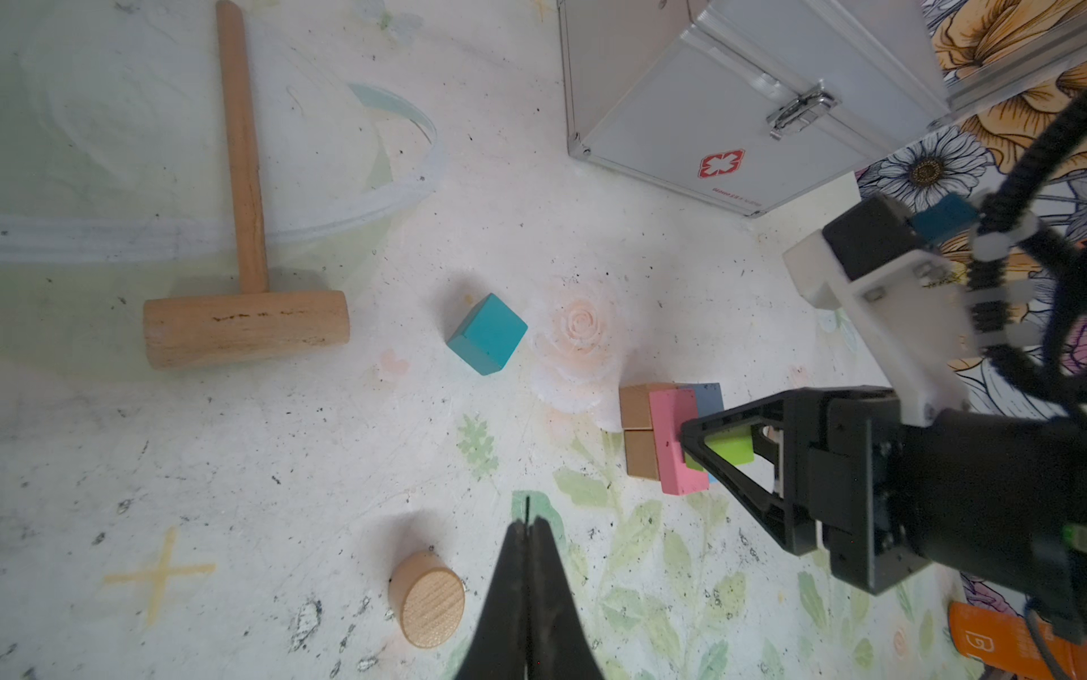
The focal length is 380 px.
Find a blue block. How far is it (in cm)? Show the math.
Location: (492, 329)
Edges: (467, 362), (511, 310)
Apparent size = sqrt((511 - 467)^2 + (362 - 310)^2) = 68 px
True size ≈ 3.8 cm
Distance = focal length * true size / apparent size = 380 * 3.8 / 68 = 21.2 cm
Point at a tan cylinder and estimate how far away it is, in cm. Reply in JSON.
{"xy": [424, 586], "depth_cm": 17.1}
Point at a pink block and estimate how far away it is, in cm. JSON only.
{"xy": [673, 407], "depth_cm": 24.6}
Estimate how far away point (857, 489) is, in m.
0.141
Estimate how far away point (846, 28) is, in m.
0.218
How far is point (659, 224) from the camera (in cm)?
34.8
